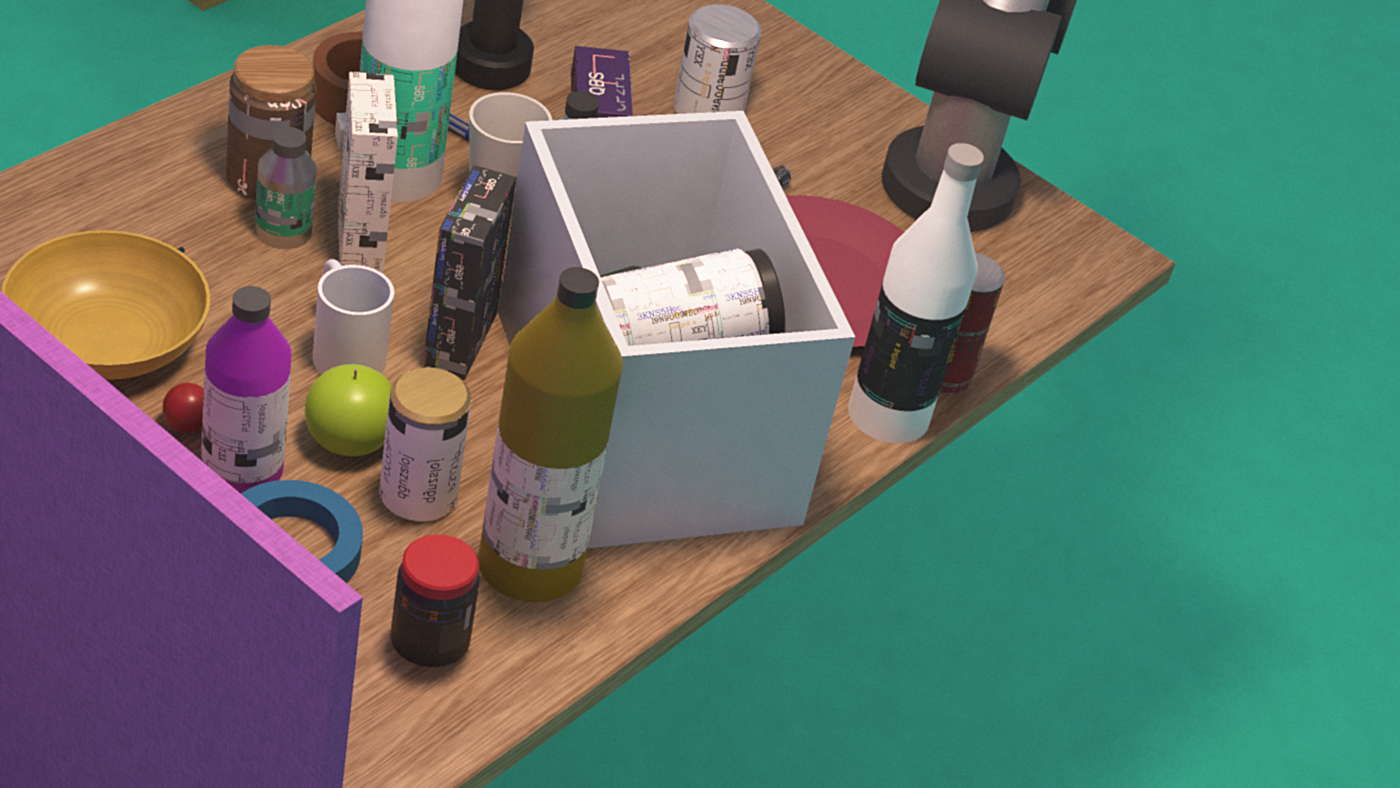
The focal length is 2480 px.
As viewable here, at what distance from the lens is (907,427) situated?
2228 mm

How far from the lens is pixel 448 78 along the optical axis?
2305 millimetres

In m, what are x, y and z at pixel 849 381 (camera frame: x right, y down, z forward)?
(0.138, -0.012, 2.291)

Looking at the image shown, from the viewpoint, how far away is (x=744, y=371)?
1987mm

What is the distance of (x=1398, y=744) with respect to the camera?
126.73 inches

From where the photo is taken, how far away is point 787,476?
6.865 ft

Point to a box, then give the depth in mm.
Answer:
[367, 170], 2203 mm

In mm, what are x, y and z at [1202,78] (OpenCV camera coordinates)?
(872, -547, 4297)

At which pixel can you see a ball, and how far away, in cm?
[184, 407], 207.3 cm

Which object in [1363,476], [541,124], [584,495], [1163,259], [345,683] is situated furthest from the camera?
[1363,476]

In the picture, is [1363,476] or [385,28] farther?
[1363,476]

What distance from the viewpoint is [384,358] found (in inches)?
86.09

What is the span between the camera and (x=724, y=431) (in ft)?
6.659

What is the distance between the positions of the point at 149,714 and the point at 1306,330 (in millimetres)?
2440

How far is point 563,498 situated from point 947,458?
62.86 inches

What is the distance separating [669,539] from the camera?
2104 millimetres

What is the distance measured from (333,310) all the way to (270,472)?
159 millimetres

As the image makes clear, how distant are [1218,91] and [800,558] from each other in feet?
4.759

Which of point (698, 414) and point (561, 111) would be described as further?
point (561, 111)
